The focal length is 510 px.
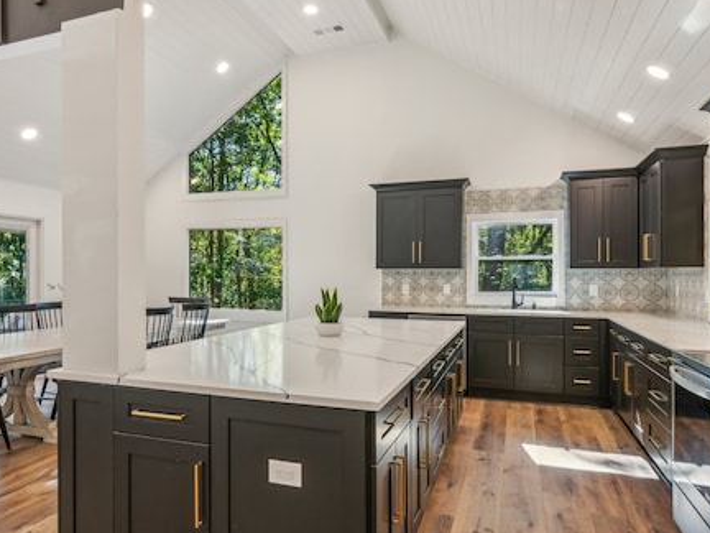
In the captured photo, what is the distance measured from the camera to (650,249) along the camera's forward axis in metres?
4.76

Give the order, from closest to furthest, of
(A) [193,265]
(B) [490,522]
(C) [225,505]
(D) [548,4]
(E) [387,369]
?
(C) [225,505] < (E) [387,369] < (B) [490,522] < (D) [548,4] < (A) [193,265]

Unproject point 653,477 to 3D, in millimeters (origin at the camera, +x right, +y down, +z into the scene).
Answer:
(1820, 1307, 3330)

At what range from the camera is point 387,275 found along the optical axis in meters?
6.05

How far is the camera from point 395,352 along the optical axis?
8.42ft

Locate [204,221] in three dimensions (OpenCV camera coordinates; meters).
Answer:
(-2.04, -0.60, 6.75)

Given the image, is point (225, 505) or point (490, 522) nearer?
point (225, 505)

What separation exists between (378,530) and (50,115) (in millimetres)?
4969

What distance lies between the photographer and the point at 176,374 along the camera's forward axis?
1.95 m

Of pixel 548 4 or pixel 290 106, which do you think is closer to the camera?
pixel 548 4

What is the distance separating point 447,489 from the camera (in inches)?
122

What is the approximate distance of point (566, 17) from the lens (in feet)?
11.7

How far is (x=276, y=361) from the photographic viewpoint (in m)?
2.27

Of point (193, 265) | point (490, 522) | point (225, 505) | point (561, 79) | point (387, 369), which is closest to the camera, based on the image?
point (225, 505)

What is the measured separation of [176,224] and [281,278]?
5.68 ft

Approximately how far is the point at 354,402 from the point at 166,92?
5172 mm

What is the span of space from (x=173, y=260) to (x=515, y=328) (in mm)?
4465

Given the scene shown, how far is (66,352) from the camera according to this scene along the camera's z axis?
6.61 ft

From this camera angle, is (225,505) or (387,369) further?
(387,369)

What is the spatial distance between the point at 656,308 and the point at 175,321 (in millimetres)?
4622

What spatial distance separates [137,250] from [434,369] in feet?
5.52

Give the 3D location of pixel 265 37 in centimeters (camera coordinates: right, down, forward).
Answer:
(-106, -264, 592)

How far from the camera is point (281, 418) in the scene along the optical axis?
1.71m
